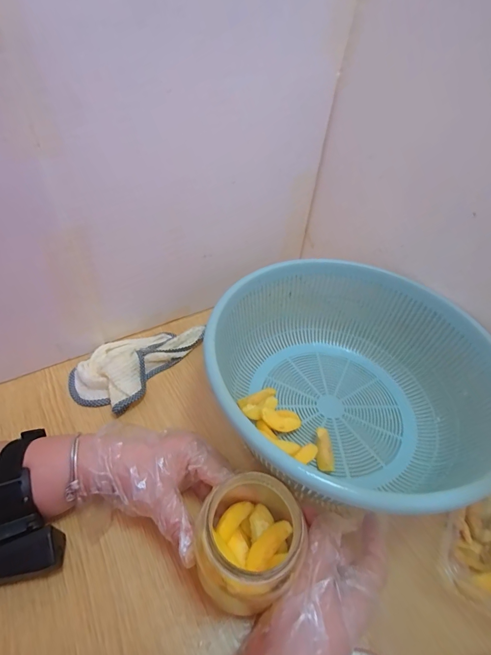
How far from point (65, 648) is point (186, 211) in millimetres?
436

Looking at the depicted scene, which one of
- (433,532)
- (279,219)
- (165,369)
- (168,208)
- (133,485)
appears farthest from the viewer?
(279,219)

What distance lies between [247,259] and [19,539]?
1.389 feet

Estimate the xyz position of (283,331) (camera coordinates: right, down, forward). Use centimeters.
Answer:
(5.6, 0.5, 51.0)

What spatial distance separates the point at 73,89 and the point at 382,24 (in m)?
0.37

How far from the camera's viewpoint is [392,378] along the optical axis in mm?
486

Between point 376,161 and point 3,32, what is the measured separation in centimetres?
47.4

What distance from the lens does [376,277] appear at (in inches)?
18.25

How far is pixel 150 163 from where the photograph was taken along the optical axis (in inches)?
14.85

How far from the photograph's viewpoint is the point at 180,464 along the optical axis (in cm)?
31.5

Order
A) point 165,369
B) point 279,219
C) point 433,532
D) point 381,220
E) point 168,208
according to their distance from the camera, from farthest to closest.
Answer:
1. point 381,220
2. point 279,219
3. point 165,369
4. point 168,208
5. point 433,532

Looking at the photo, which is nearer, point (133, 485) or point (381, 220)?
point (133, 485)

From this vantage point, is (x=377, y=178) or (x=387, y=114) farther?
(x=377, y=178)

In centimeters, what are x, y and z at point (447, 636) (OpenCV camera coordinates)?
(17.2, 26.3, 29.2)

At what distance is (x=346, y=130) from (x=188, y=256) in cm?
28.6

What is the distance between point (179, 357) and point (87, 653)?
30.1 cm

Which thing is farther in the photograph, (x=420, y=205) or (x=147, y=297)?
(x=420, y=205)

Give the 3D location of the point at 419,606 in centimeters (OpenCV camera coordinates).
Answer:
(15.4, 24.7, 30.4)

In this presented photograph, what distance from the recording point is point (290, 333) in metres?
0.52

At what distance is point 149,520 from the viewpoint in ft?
1.10

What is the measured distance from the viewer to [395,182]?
21.72 inches

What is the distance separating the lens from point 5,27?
24.0 cm

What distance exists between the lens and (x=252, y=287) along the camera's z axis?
43.2 cm
